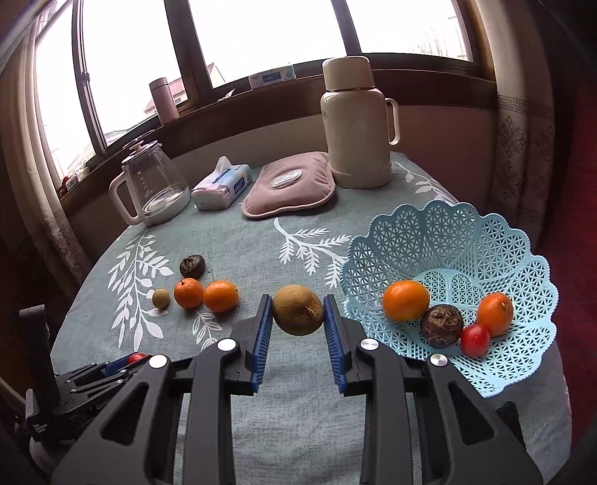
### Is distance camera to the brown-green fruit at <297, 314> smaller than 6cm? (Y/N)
N

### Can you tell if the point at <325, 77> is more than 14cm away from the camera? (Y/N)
Y

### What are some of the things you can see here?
Fruit, basket, kettle, tissues, jug, tablecloth, gripper

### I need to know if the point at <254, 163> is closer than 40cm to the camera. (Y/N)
N

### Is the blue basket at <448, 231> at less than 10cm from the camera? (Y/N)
N

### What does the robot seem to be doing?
It seems to be picking up pieces of fruit and putting them in a basket.

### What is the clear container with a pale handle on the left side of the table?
A glass kettle

